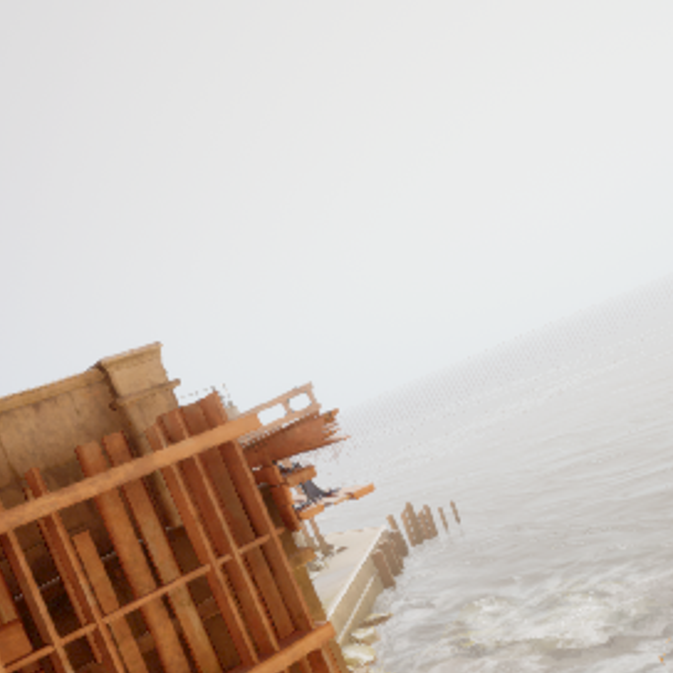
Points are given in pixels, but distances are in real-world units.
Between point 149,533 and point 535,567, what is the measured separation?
24746 mm

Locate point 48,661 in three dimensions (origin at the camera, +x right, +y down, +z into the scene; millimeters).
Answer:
(-2072, 2356, 5182)

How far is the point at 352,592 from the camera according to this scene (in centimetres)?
2492

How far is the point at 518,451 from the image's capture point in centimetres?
5887

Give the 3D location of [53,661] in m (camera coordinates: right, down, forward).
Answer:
(-1.98, 2.29, 5.04)

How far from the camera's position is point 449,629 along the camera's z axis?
22714mm

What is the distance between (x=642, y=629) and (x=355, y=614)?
330 inches

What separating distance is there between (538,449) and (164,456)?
53.0m

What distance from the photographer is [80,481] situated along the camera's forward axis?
5.94 metres

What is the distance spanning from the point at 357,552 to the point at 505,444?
38.0 m

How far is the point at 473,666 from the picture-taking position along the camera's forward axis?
19.2 m

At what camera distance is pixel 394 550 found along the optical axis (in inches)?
1233

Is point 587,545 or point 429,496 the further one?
point 429,496

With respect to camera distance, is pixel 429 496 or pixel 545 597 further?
pixel 429 496

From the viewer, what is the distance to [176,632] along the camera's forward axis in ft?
19.0

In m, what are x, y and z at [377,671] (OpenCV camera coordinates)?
(1.09, 8.85, 20.11)

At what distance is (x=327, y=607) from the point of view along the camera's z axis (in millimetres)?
22891

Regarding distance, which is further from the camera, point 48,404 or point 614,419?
point 614,419

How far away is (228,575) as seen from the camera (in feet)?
20.5

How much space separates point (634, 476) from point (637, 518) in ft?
24.2

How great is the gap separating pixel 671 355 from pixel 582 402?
15283 mm

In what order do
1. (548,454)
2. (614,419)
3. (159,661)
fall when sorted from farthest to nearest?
(614,419) > (548,454) > (159,661)

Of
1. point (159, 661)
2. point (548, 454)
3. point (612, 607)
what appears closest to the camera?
point (159, 661)
